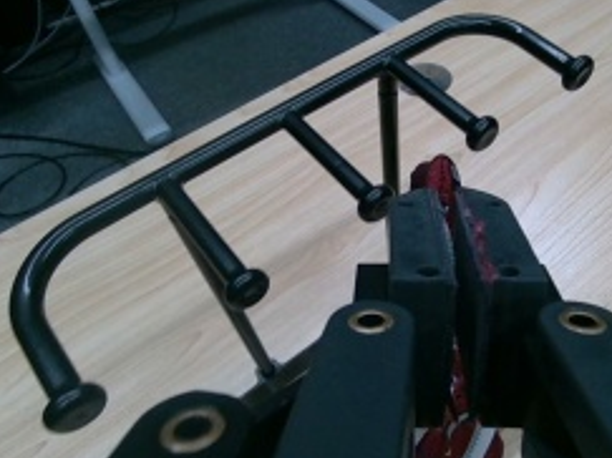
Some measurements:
Question: How much further from the lens than pixel (192, 386) is pixel (104, 275) (millimeters)? Leave out the unit.
Answer: 63

Question: what depth is pixel (474, 76) at
Give it in millimeters. Leave out the unit.
Answer: 466

Question: Tell me which of pixel (338, 265) and pixel (34, 26) sits nearer to the lens.
Answer: pixel (338, 265)

Question: Would pixel (273, 343) be more than 510 millimetres from the camera in this shot? Yes or no?
Answer: No.

